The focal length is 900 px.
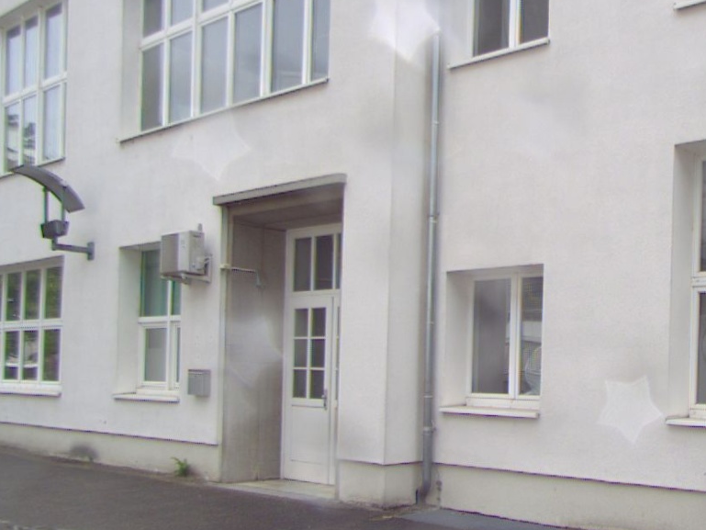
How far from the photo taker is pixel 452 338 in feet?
32.7

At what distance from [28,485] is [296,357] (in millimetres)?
3523

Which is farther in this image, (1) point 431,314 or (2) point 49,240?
(2) point 49,240

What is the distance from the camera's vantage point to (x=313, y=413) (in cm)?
1184

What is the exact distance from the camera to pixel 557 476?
853cm

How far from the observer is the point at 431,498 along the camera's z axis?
9.75m

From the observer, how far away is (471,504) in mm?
9364

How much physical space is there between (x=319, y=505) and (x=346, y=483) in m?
0.53

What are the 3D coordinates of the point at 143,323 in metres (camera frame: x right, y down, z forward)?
(-3.06, 0.87, 14.30)

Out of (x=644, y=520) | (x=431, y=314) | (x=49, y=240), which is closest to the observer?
(x=644, y=520)

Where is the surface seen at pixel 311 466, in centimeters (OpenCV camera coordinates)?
(-53, 249, 1173)

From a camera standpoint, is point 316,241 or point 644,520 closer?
point 644,520

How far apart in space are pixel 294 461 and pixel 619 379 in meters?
5.33

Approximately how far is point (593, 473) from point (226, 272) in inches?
228

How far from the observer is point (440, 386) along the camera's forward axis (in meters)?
9.82

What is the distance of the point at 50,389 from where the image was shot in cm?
1559

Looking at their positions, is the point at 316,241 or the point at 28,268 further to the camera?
the point at 28,268

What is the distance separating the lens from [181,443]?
41.4 ft

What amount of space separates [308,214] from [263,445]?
299cm

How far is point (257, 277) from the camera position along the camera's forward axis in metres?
12.3

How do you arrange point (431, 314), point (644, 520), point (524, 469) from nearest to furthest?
point (644, 520)
point (524, 469)
point (431, 314)

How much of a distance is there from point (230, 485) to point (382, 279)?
120 inches

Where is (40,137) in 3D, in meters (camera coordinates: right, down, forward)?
(-5.25, -2.03, 17.21)
